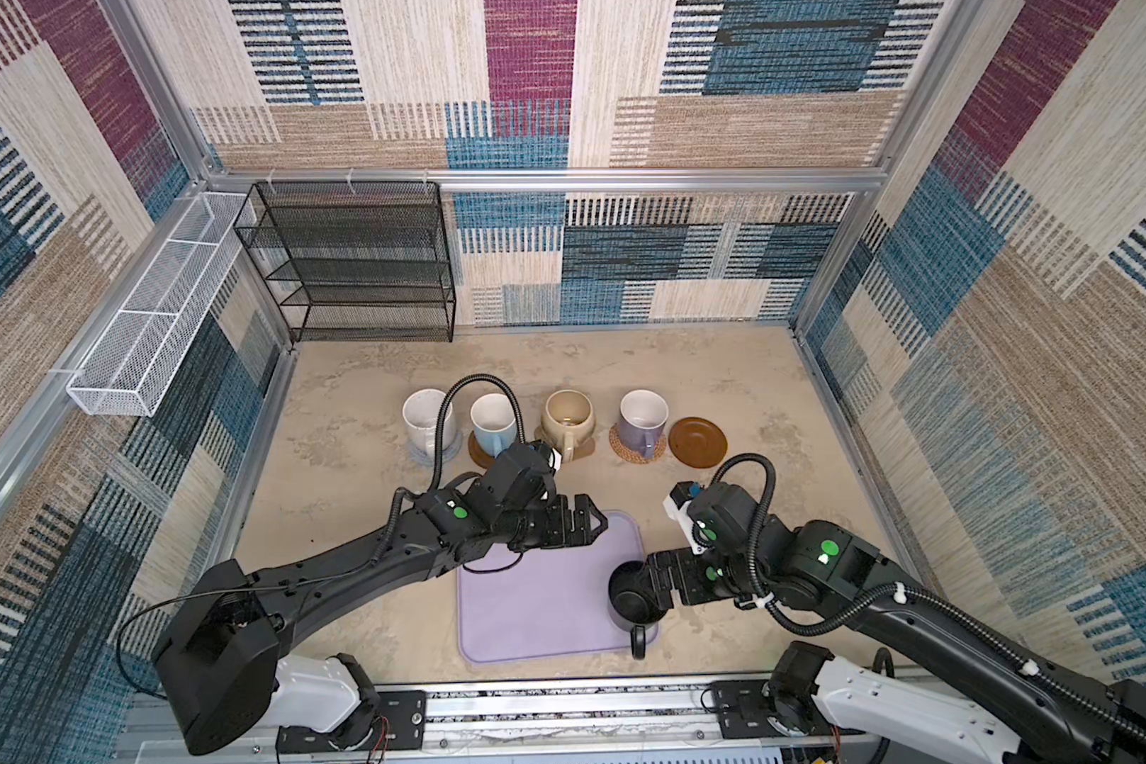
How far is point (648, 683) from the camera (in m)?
0.791
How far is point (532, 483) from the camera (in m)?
0.625
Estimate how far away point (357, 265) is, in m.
1.127
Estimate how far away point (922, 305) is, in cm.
88.9
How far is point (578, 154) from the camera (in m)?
0.946
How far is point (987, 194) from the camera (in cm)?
75.8
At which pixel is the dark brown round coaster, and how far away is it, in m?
(700, 444), 1.029 m
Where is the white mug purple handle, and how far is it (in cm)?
(643, 413), 101.5 cm
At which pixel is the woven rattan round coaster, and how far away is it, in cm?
(629, 454), 101.2 cm
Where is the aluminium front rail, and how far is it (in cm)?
(624, 724), 74.9 cm
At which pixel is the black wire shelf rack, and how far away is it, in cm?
(339, 261), 111.5 cm
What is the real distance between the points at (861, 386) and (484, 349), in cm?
77.2
